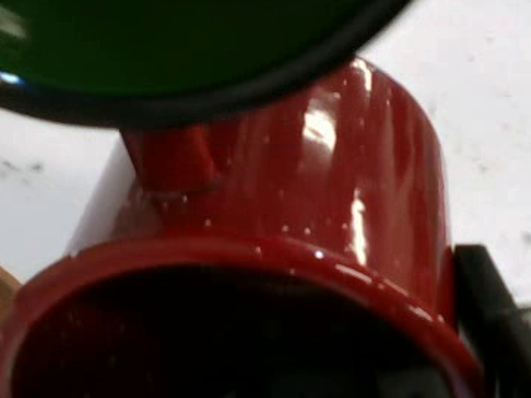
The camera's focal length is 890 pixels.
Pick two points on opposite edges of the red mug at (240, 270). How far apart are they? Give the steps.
Actual size ≈ 7.7 cm
Edges: (10, 306), (448, 239)
Size in the image = √((448 - 10)² + (306 - 239)²) = 443 px
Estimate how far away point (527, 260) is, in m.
0.413
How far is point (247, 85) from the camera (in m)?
0.118
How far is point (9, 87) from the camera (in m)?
0.109
